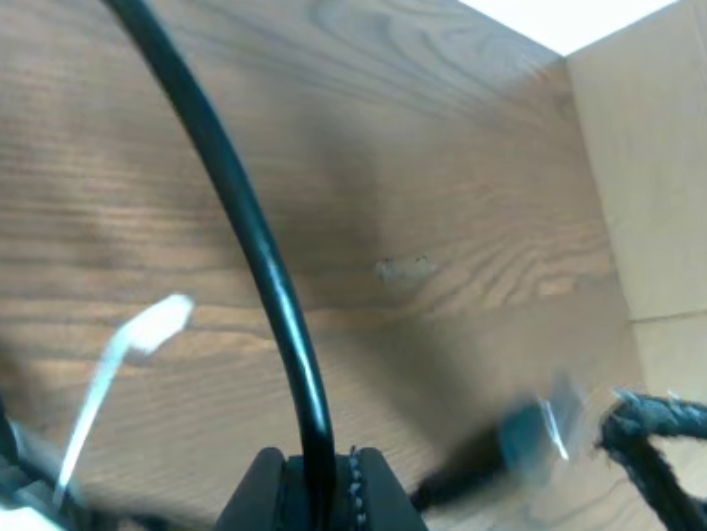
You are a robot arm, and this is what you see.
* **the point at (638, 133) depth (from camera) (inches):** 33
* **nearest pick (the point at (369, 410), the point at (33, 319)):** point at (33, 319)
* **the point at (64, 331) observed depth (inches):** 11
* **the point at (171, 366) vs the point at (400, 277) farther:** point at (400, 277)
* **depth of the point at (277, 360) (inches):** 15
* **line length the point at (171, 366) to the point at (33, 319) (inches):** 3
